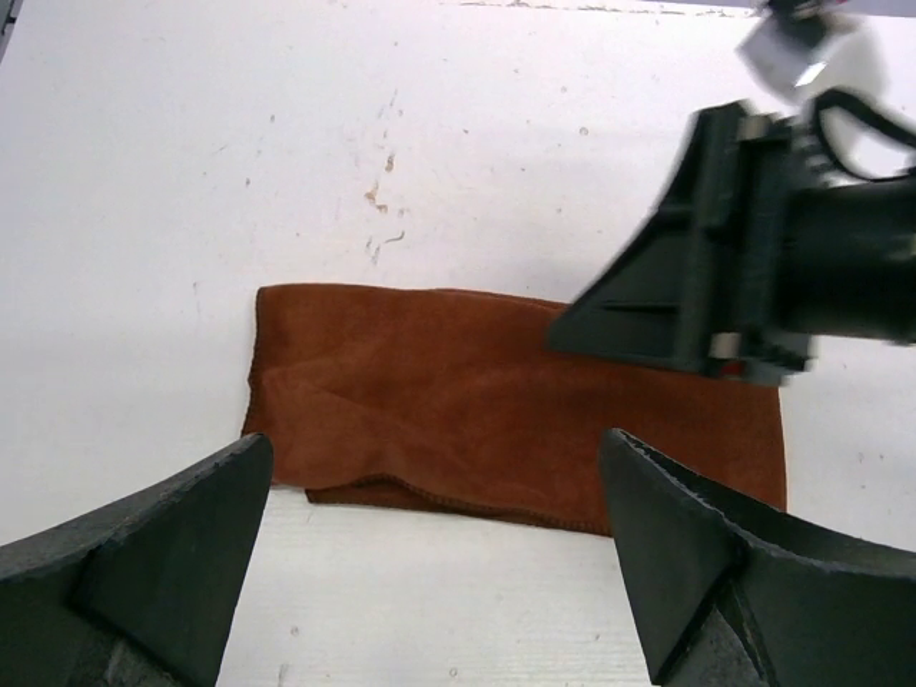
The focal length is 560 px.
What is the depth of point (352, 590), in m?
0.322
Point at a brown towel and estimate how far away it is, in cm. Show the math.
Position in the image: (398, 400)
Endpoints: (249, 381), (781, 440)
Apparent size = sqrt((781 - 249)^2 + (440 - 381)^2) = 535 px
Real size ≈ 35.1 cm
Distance = focal length * real size / apparent size = 560 * 35.1 / 535 = 36.7 cm
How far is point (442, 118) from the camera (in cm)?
45.2
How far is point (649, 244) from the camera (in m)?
0.235
